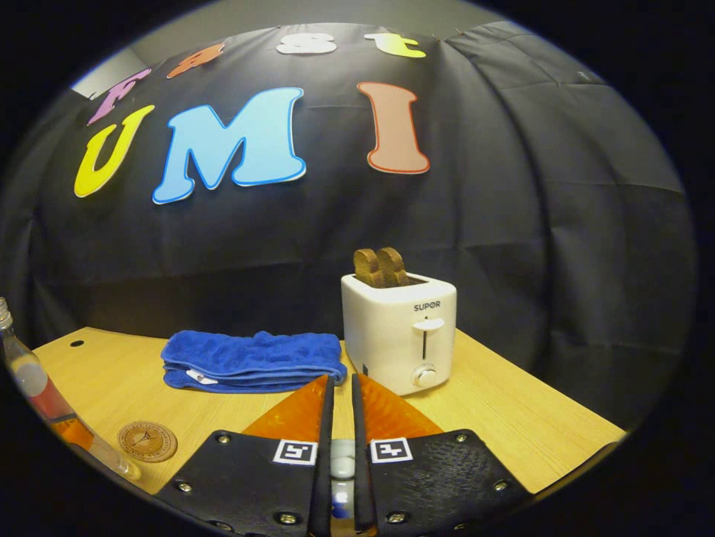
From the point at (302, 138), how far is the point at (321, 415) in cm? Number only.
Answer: 52.1
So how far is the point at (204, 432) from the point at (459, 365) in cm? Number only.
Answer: 38.9
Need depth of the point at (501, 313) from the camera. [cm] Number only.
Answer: 48.4
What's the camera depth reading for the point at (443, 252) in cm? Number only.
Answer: 52.4
